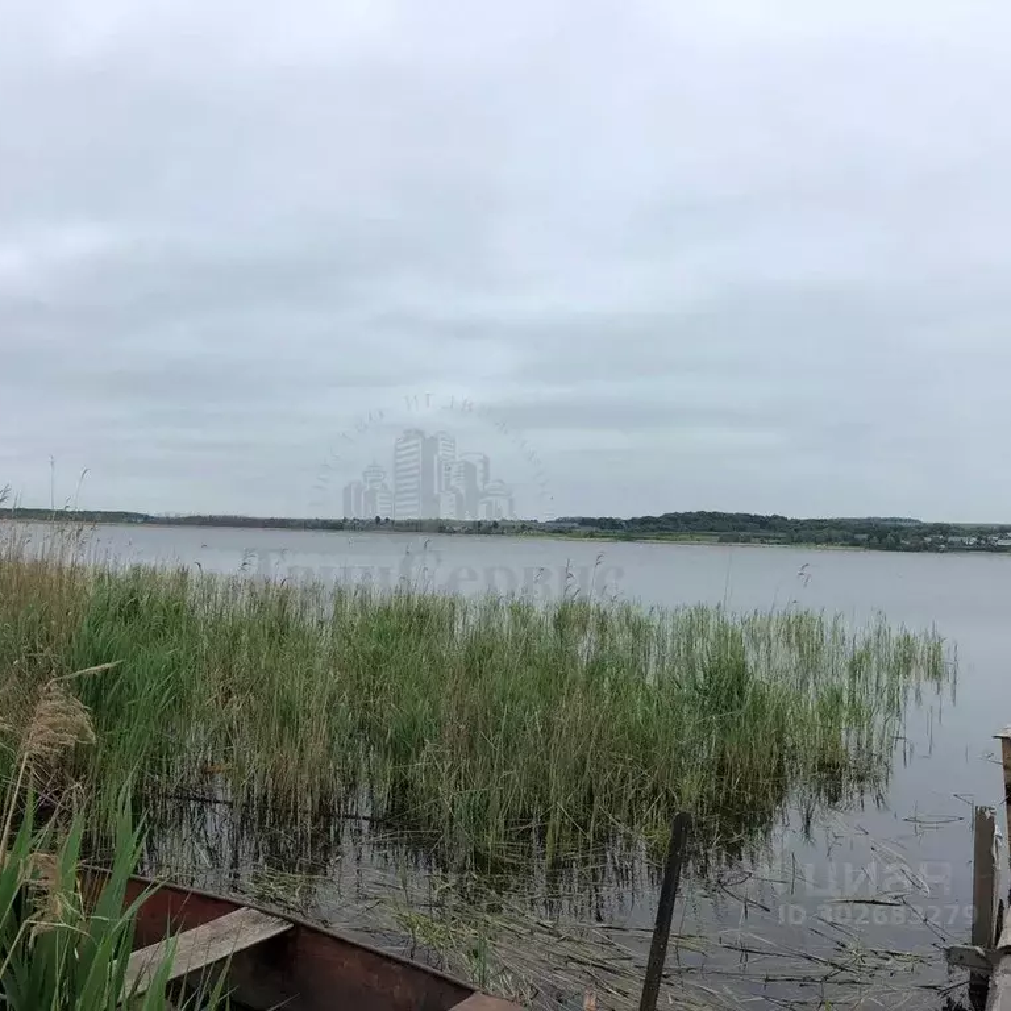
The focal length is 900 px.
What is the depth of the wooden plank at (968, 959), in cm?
398.3
